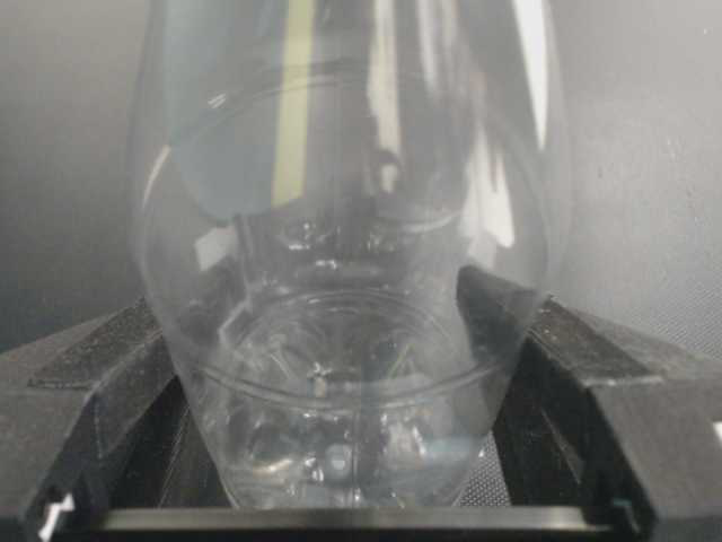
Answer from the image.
- Determine whether pixel x=672, y=192 is located at a distance greater than 0.14m from the camera.
- yes
- From where this photo was taken, how far away is pixel x=667, y=194? Round it.
- I'd say 0.19m.
- Based on this photo, what's the distance between pixel x=640, y=192 and pixel x=672, y=192? Round it.
- roughly 0.01m
- Pixel x=675, y=271 closer than 0.3m to the lens?
- yes
